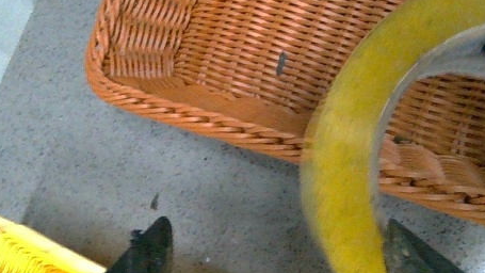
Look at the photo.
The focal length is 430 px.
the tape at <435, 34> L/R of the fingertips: Right
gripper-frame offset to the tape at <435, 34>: 4.6 cm to the right / 3.7 cm up / 3.9 cm forward
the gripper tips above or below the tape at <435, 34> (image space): Below
